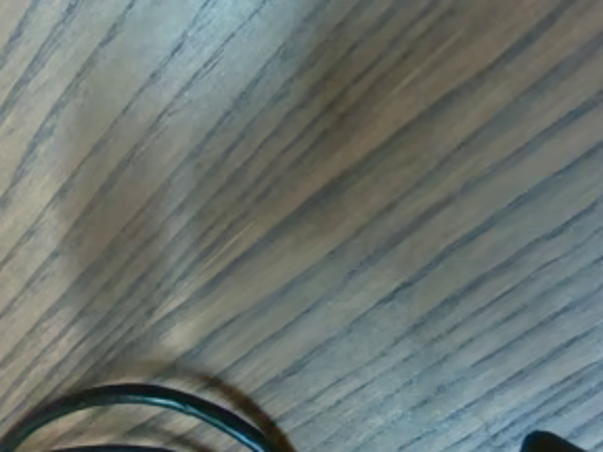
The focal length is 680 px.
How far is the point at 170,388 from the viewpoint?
168 mm

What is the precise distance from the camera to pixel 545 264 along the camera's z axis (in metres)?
0.151

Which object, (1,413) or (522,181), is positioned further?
(1,413)

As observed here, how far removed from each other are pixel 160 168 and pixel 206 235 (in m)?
0.019

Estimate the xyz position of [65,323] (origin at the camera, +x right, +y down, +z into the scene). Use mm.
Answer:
(-59, 25, 165)

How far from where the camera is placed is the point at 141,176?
0.151 meters

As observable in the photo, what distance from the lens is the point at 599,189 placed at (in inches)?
5.69

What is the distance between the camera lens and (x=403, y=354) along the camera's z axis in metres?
0.160

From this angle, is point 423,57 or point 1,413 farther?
point 1,413

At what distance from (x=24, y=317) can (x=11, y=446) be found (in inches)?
1.65

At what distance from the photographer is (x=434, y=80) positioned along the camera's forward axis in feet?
0.458

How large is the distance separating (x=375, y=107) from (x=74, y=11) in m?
0.067

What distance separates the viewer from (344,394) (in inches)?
6.49

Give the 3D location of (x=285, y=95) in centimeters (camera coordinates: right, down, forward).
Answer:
(-0.4, -2.7, 14.2)

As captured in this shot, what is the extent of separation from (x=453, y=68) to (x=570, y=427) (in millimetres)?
85

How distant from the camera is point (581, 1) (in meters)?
0.133

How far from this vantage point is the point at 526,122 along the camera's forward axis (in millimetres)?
141

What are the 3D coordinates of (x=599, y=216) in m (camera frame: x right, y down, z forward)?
(0.058, -0.002, 0.146)

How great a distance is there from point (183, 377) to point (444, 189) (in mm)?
77

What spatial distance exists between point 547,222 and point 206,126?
73 millimetres
